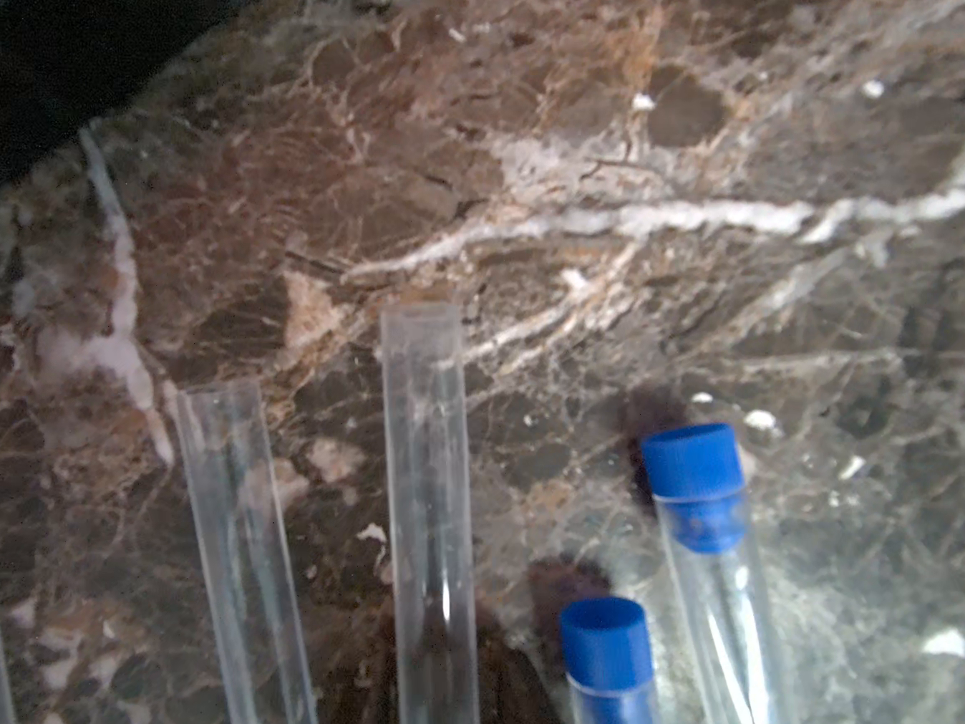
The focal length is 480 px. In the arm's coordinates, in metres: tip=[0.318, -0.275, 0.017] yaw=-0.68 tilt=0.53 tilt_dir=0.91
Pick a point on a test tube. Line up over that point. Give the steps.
Test tube: at (419, 328)
Where the gripper would land: (434, 671)
Error right in the image ≈ -0.004 m
Error up in the image ≈ 0.064 m
Image right, in the arm's axes = (cos(yaw), sin(yaw)) = (cos(-0.68), sin(-0.68)) = (0.778, -0.629)
Image up, in the arm's axes = (-sin(yaw), cos(yaw)) = (0.629, 0.778)
Move = error right × image right + error up × image up = -0.004 × (0.778, -0.629) + 0.064 × (0.629, 0.778) = (0.037, 0.052) m
Target = tip + move = (0.318, -0.275) + (0.037, 0.052) = (0.355, -0.223) m
Length of the move = √(0.037² + 0.052²) = 0.064 m
Lined up before the move (within 0.02 m)? 0.064 ≥ 0.02, so no
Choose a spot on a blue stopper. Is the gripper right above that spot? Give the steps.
Blue stopper: at (605, 641)
Where the gripper would land: (434, 671)
Error right in the image ≈ 0.029 m
Error up in the image ≈ 0.010 m
Image right, in the arm's axes = (cos(yaw), sin(yaw)) = (cos(-0.68), sin(-0.68)) = (0.778, -0.629)
Image up, in the arm's axes = (-sin(yaw), cos(yaw)) = (0.629, 0.778)
Move = error right × image right + error up × image up = 0.029 × (0.778, -0.629) + 0.010 × (0.629, 0.778) = (0.029, -0.010) m
Target = tip + move = (0.318, -0.275) + (0.029, -0.010) = (0.347, -0.285) m
Length of the move = √(0.029² + (-0.010)²) = 0.031 m
Lined up (within 0.02 m)? 0.031 ≥ 0.02, so no
